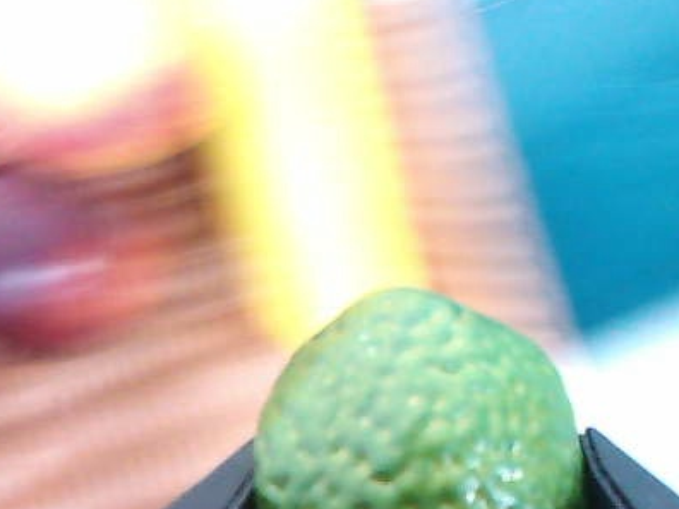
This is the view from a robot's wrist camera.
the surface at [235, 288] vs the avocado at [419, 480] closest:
The avocado at [419, 480].
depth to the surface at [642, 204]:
32 centimetres.
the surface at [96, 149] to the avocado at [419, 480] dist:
19 centimetres.
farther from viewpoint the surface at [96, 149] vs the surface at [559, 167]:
The surface at [559, 167].
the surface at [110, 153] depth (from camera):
26 centimetres.
